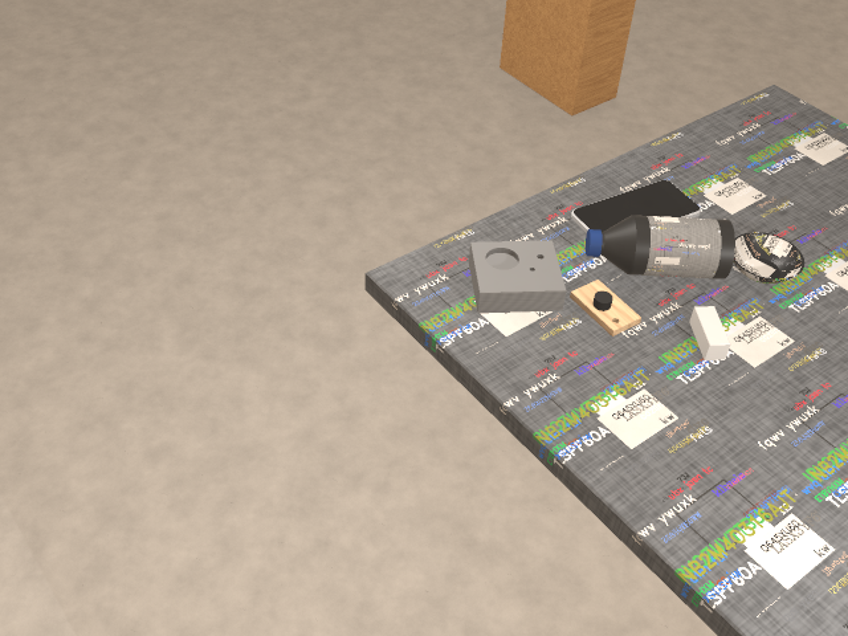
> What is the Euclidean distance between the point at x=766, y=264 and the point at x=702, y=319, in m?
0.151
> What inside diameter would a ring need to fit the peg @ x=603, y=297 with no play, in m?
0.020
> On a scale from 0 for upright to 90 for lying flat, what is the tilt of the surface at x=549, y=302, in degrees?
0
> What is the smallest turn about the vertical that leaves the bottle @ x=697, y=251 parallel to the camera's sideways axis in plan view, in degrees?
2
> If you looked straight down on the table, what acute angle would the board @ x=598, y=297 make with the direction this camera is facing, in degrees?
35
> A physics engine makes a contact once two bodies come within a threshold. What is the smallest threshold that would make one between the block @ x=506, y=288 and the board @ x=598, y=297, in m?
0.012
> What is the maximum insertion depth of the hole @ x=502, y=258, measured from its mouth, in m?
0.007
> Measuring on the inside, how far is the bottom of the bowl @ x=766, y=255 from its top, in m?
0.021
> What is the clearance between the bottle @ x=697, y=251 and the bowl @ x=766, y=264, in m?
0.007
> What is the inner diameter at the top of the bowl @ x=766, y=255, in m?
0.077
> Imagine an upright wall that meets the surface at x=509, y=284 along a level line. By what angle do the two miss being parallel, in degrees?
90
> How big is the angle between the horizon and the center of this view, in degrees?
44
